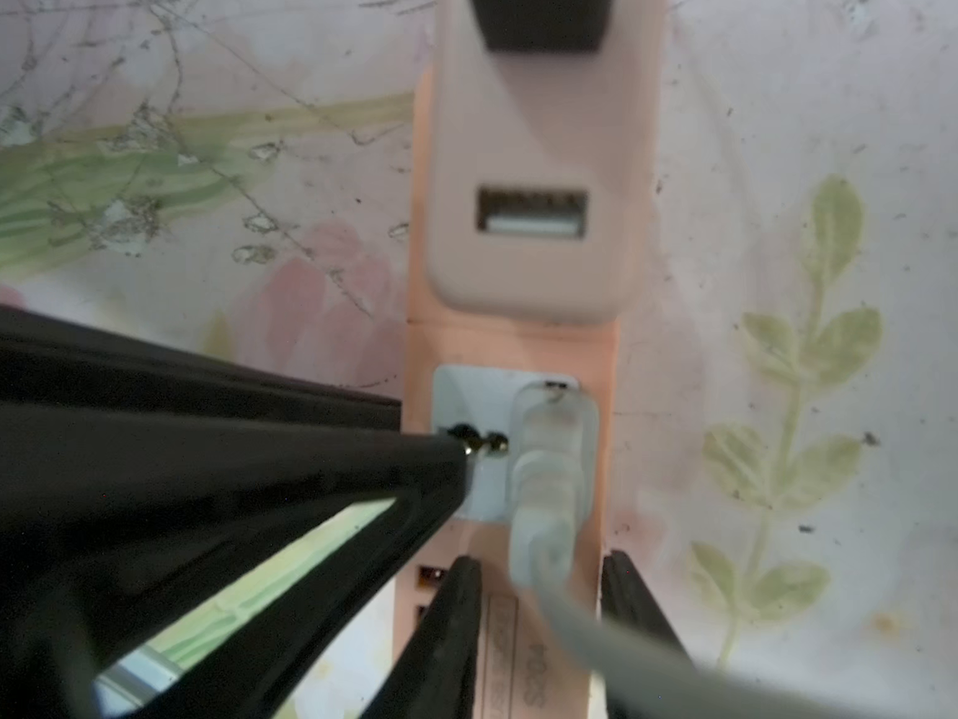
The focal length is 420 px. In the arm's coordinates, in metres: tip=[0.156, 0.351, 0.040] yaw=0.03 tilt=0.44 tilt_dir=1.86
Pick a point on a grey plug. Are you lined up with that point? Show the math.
Grey plug: pixel (553, 445)
Where the gripper would land: (551, 512)
Gap right in the picture ≈ 0.004 m
Gap up in the picture ≈ 0.032 m
Picture right, in the arm's axes = (cos(yaw), sin(yaw)) = (cos(0.03), sin(0.03)) = (1.000, 0.030)
Picture up, in the arm's axes = (-sin(yaw), cos(yaw)) = (-0.030, 1.000)
Move = gap right × picture right + gap up × picture up = 0.004 × (1.000, 0.030) + 0.032 × (-0.030, 1.000) = (0.003, 0.032) m
Target = tip + move = (0.156, 0.351) + (0.003, 0.032) = (0.159, 0.383) m
Distance to move = √(0.003² + 0.032²) = 0.032 m
Lined up (within 0.02 m)? 0.032 ≥ 0.02, so no
